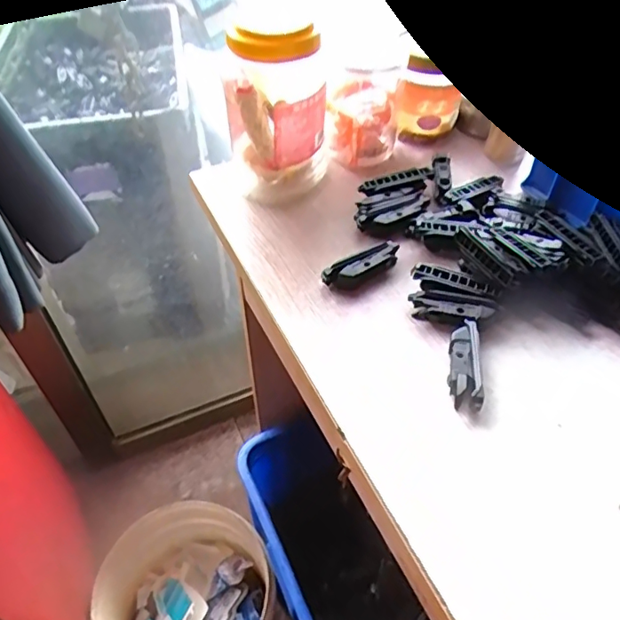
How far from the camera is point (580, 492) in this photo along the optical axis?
1.212 ft

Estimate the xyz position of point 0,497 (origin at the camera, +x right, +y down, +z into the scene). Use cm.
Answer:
(-38.0, 23.1, 67.2)

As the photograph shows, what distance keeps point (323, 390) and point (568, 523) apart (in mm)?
186

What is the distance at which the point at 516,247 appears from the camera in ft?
1.550

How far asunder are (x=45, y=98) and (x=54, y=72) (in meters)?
0.057

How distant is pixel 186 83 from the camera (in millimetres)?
1065

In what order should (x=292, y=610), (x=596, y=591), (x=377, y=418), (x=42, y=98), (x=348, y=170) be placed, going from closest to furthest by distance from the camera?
(x=596, y=591) → (x=377, y=418) → (x=348, y=170) → (x=292, y=610) → (x=42, y=98)

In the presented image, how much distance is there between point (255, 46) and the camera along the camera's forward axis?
1.471 feet

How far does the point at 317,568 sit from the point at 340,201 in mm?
665

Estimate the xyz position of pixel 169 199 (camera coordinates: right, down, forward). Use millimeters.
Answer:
(-214, -168, 830)

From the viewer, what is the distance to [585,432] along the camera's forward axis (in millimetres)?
398

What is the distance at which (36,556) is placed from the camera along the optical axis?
0.701 metres

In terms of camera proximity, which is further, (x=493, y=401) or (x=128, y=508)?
(x=128, y=508)

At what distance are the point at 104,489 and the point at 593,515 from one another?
102.1 cm

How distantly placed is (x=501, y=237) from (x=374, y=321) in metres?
0.136

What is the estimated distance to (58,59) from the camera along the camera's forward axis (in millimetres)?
1148

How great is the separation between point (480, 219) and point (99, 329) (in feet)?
3.403

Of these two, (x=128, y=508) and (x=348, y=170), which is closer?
(x=348, y=170)

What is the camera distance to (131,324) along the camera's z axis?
1378mm

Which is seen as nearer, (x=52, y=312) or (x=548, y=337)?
(x=548, y=337)

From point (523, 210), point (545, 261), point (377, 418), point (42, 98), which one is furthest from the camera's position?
point (42, 98)

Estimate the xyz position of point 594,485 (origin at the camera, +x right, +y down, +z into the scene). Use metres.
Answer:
(0.193, 0.119, 0.371)

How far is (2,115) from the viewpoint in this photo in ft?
1.460
